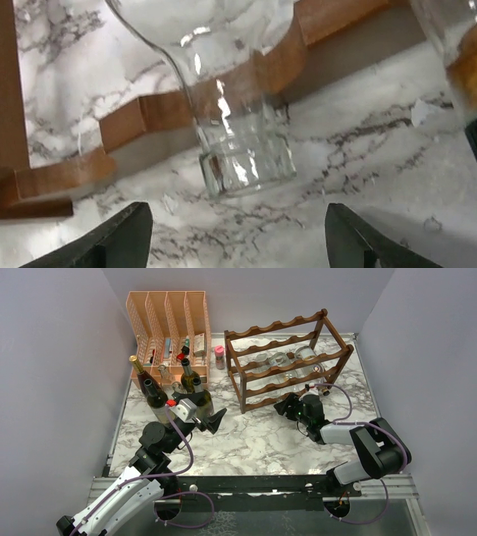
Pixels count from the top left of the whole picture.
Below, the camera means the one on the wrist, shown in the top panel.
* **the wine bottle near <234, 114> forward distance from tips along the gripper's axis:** 0.020 meters
